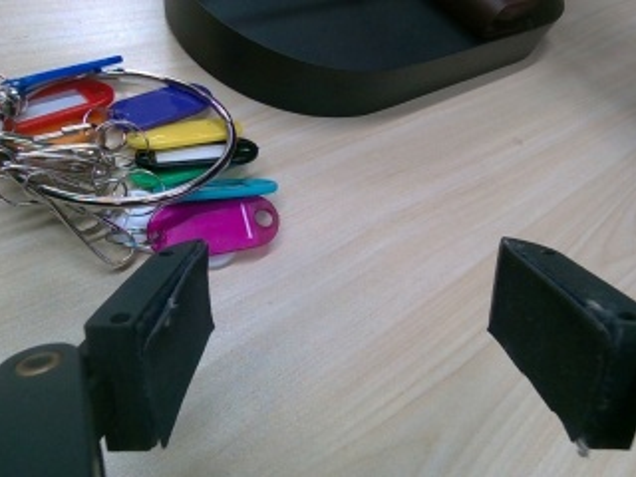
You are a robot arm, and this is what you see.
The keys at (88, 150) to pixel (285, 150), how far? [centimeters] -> My estimate is 8.1 cm.
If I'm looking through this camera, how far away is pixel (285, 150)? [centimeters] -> It's about 19.6 cm away.
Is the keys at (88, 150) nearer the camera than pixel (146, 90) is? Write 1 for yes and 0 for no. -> 1
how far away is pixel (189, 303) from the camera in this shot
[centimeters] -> About 8.4 cm from the camera.
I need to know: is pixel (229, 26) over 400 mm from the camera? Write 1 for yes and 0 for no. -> 0
